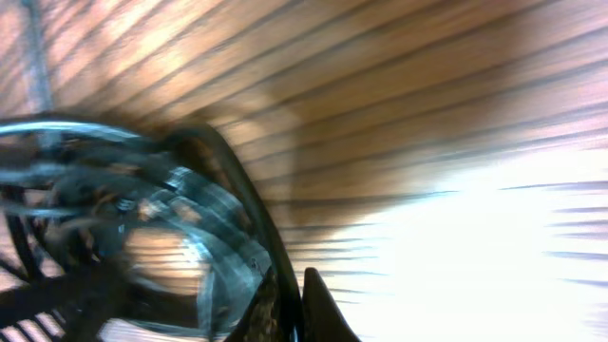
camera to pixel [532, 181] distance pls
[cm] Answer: Its depth is about 7.4 centimeters.
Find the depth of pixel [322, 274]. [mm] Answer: Estimated at 112 millimeters.
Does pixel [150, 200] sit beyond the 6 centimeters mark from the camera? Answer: Yep.
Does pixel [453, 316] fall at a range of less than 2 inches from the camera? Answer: Nope.
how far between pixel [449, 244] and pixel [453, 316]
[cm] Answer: Close to 3.1 centimeters.
